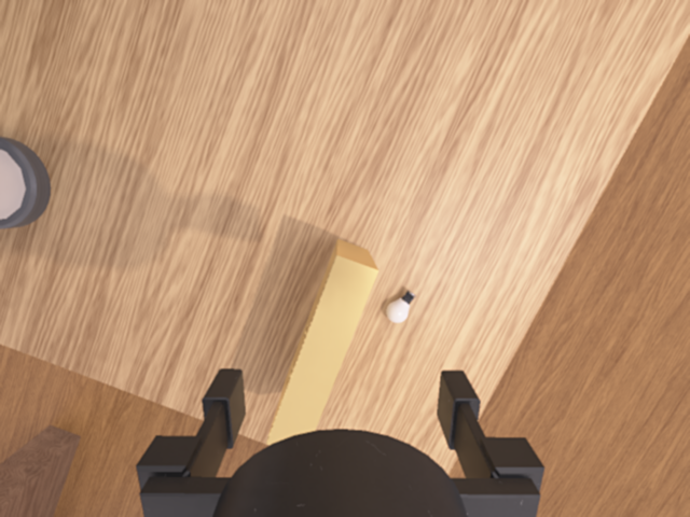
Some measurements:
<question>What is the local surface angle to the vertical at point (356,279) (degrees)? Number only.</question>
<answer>90</answer>
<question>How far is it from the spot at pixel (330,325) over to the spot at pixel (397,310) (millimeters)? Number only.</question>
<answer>109</answer>
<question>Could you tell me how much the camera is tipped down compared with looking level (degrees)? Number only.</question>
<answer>80</answer>
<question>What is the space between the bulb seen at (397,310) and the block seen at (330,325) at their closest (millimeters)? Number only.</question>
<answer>39</answer>
